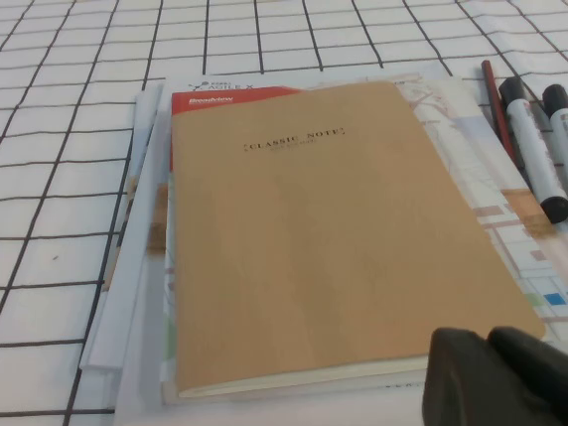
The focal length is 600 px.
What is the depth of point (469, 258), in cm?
26.2
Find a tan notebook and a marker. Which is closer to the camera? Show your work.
Tan notebook: pixel (331, 242), depth ≈ 27.7 cm
Marker: pixel (549, 193), depth ≈ 32.5 cm
Depths: 27.7 < 32.5
Answer: tan notebook
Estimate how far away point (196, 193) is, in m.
0.316
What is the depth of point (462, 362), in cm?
9.7
